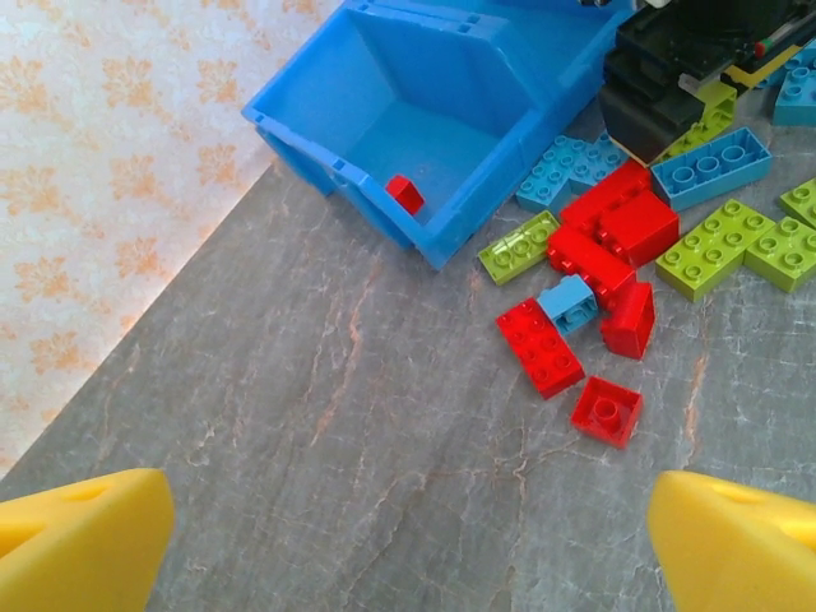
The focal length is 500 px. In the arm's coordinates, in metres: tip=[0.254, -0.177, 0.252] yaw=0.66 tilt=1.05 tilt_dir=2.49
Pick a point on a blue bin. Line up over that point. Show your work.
Blue bin: at (446, 96)
Where the gripper would land: (587, 569)
Gap right in the image ≈ -0.050 m
Gap up in the image ≈ 0.394 m
Image right, in the arm's axes = (cos(yaw), sin(yaw)) = (cos(0.66), sin(0.66)) = (0.790, 0.613)
Image up, in the arm's axes = (-sin(yaw), cos(yaw)) = (-0.613, 0.790)
Move = gap right × image right + gap up × image up = -0.050 × (0.790, 0.613) + 0.394 × (-0.613, 0.790) = (-0.281, 0.281) m
Target = tip + move = (0.254, -0.177) + (-0.281, 0.281) = (-0.027, 0.104) m
Length of the move = √((-0.281)² + 0.281²) = 0.397 m
Already lined up (within 0.02 m)? 0.397 ≥ 0.02, so no
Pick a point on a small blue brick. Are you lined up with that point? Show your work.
Small blue brick: at (735, 160)
Where the gripper would land: (587, 569)
Gap right in the image ≈ 0.141 m
Gap up in the image ≈ 0.235 m
Image right, in the arm's axes = (cos(yaw), sin(yaw)) = (cos(0.66), sin(0.66)) = (0.790, 0.613)
Image up, in the arm's axes = (-sin(yaw), cos(yaw)) = (-0.613, 0.790)
Move = gap right × image right + gap up × image up = 0.141 × (0.790, 0.613) + 0.235 × (-0.613, 0.790) = (-0.033, 0.272) m
Target = tip + move = (0.254, -0.177) + (-0.033, 0.272) = (0.221, 0.095) m
Length of the move = √((-0.033)² + 0.272²) = 0.274 m
Lined up (within 0.02 m)? 0.274 ≥ 0.02, so no
